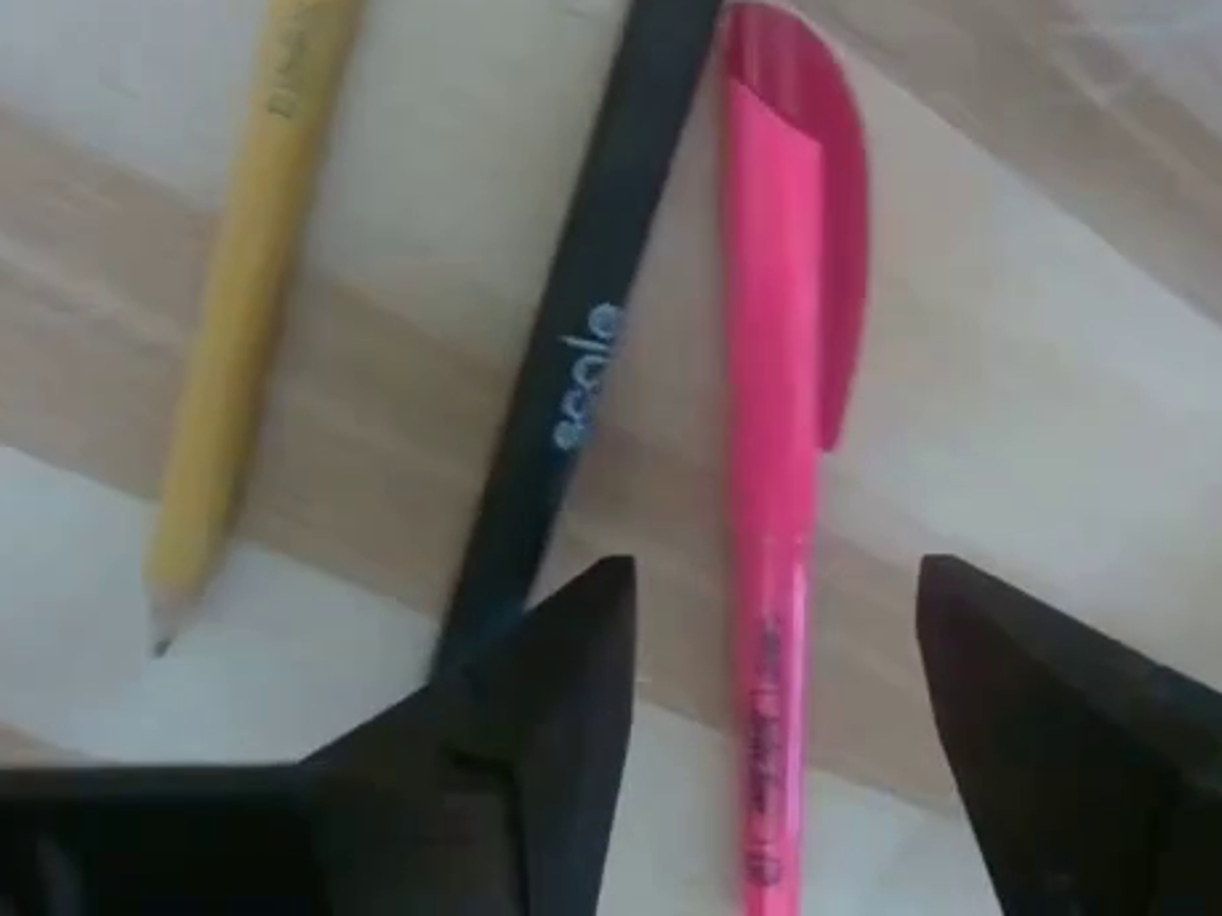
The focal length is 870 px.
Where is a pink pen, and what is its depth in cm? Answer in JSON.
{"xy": [781, 411], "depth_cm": 10.8}
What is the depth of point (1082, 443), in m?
0.128
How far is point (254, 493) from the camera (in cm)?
10.7
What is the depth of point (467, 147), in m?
0.098
